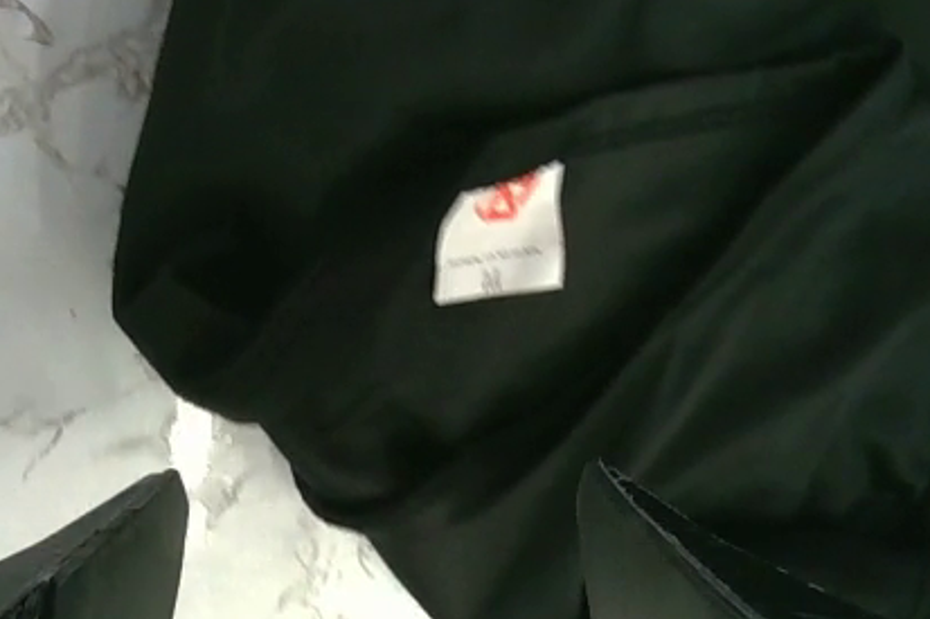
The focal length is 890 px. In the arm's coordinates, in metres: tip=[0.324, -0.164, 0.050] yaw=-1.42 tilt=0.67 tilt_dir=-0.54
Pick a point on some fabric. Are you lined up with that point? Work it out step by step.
Fabric: at (796, 59)
Spot straight below the gripper: (307, 425)
Gap right in the image ≈ 0.123 m
Gap up in the image ≈ 0.067 m
Image right, in the arm's axes = (cos(yaw), sin(yaw)) = (cos(-1.42), sin(-1.42)) = (0.150, -0.989)
Image up, in the arm's axes = (-sin(yaw), cos(yaw)) = (0.989, 0.150)
Move = gap right * image right + gap up * image up = 0.123 * (0.150, -0.989) + 0.067 * (0.989, 0.150) = (0.085, -0.112) m
Target = tip + move = (0.324, -0.164) + (0.085, -0.112) = (0.409, -0.276) m
Length of the move = sqrt(0.085^2 + (-0.112)^2) = 0.141 m
Lined up (within 0.02 m)? 0.141 >= 0.02, so no
